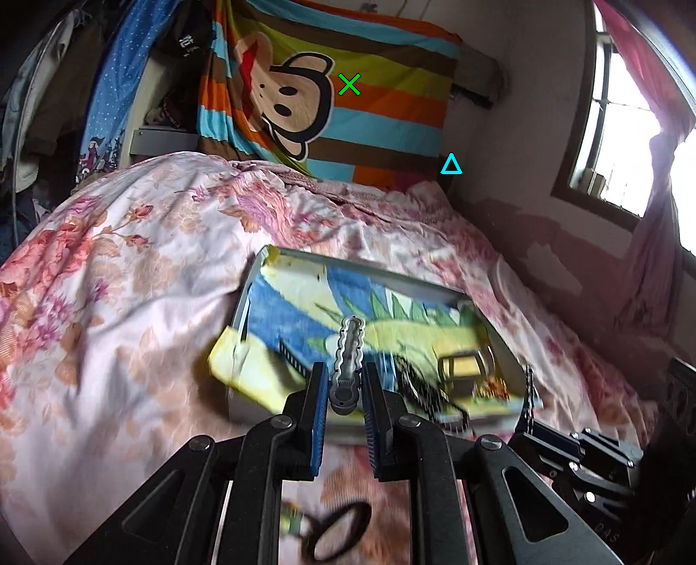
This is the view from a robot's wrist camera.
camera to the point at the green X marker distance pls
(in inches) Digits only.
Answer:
44.6
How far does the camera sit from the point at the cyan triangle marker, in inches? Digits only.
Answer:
62.9
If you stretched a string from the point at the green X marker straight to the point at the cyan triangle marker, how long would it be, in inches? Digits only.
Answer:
35.2
